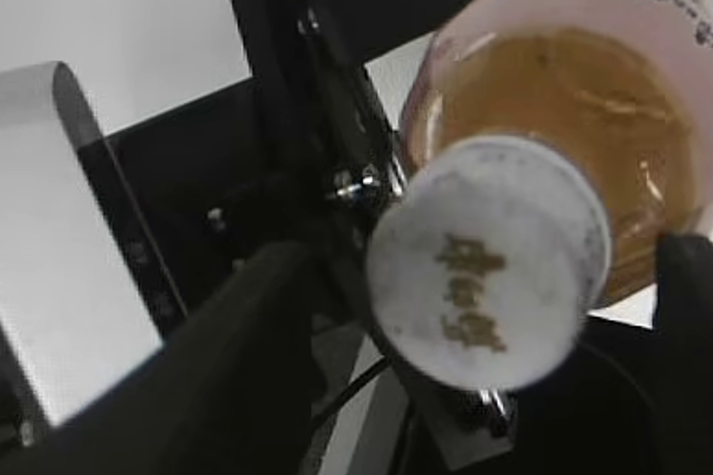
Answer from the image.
In camera coordinates, the white cap has a depth of 4 inches.
The width of the white cap is 1 inch.
